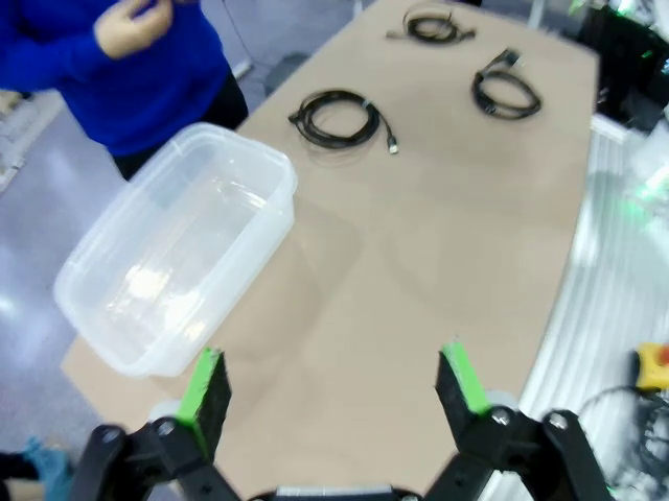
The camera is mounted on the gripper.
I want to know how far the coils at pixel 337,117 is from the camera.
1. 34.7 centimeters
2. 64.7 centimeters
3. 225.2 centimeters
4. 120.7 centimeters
2
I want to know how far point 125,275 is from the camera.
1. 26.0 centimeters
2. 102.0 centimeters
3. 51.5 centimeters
3
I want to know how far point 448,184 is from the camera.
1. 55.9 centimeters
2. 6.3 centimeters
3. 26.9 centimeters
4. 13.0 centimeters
1
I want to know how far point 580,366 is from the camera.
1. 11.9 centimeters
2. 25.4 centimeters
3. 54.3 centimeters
3
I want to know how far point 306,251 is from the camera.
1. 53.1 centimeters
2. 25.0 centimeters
1
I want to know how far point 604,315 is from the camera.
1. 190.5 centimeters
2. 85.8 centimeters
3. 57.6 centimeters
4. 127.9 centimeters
3
